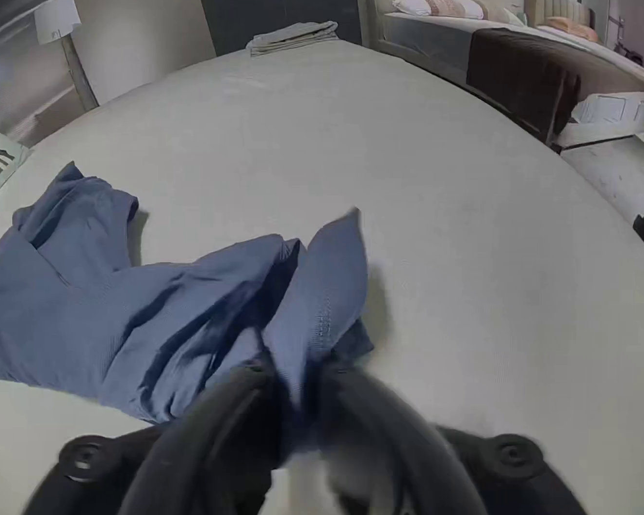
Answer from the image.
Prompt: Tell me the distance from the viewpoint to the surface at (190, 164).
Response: 28 centimetres

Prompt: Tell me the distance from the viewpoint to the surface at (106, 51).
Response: 152 centimetres

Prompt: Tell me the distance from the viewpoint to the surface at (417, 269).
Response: 17 centimetres

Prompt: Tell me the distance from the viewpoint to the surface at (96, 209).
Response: 22 centimetres

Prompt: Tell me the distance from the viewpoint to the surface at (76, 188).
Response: 25 centimetres

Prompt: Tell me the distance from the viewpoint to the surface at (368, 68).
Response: 43 centimetres

